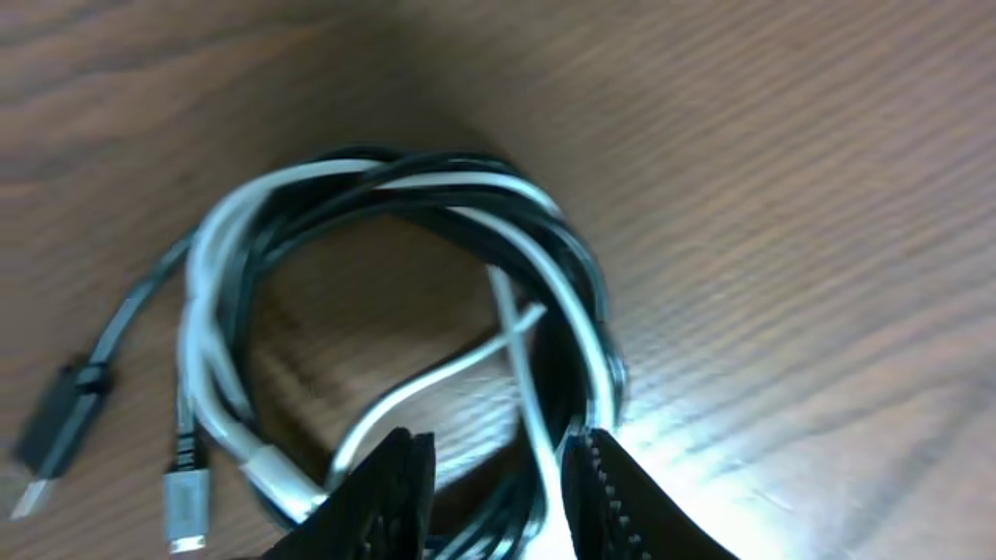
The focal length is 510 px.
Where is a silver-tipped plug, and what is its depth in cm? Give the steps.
Location: (184, 509)
Endpoints: (164, 511), (209, 511)
Apparent size = 209 − 164 = 45 px
Real size ≈ 1.2 cm
Distance = focal length × real size ÷ apparent size = 510 × 1.2 ÷ 45 = 13.6 cm
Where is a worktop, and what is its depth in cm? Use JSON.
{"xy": [810, 171], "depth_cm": 14.6}
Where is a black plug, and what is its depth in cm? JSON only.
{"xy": [56, 427], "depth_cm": 13.7}
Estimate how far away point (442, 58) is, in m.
0.140
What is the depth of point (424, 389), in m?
0.146
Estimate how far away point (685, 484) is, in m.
0.151
